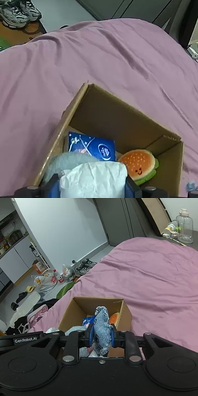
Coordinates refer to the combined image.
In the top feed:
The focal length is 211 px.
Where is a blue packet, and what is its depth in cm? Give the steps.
Location: (91, 148)
Endpoints: (68, 142), (115, 152)
Span in pixels = sqrt((115 - 68)^2 + (152 - 142)^2) = 48 px
Real span: about 6.9 cm
Distance = focal length * real span / span in pixels = 211 * 6.9 / 48 = 30.3 cm
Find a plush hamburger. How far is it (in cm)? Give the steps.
Location: (139, 166)
Endpoints: (130, 150), (151, 178)
Span in pixels = sqrt((151 - 130)^2 + (178 - 150)^2) = 35 px
Real span: about 4.9 cm
Distance = focal length * real span / span in pixels = 211 * 4.9 / 35 = 29.5 cm
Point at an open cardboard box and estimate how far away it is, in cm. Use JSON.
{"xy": [151, 127], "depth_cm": 27.2}
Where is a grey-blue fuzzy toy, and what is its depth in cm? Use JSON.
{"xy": [66, 162], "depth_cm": 20.7}
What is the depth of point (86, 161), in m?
0.215
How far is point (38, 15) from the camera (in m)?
1.034
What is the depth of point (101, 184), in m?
0.129
